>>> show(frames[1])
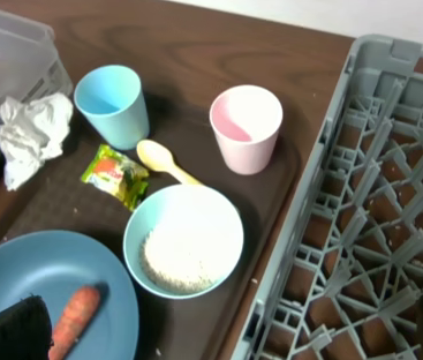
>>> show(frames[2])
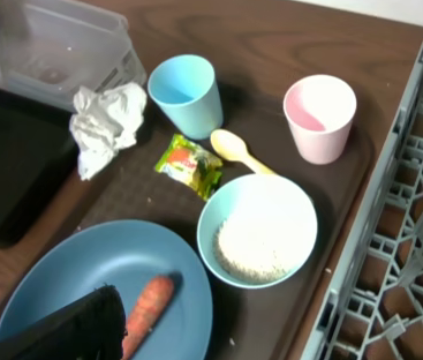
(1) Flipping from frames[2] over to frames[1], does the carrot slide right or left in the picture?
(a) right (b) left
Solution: b
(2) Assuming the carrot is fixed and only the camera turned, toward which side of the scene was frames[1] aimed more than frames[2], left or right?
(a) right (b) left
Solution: a
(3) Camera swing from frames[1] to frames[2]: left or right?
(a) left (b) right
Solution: a
